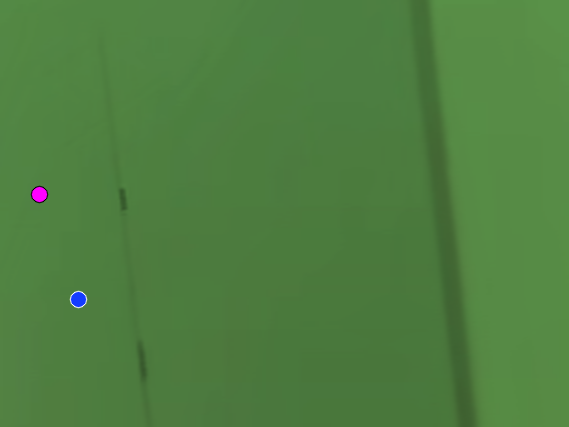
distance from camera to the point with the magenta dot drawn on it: 1.40m
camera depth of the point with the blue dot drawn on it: 1.39m
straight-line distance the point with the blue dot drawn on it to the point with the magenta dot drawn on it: 0.13m
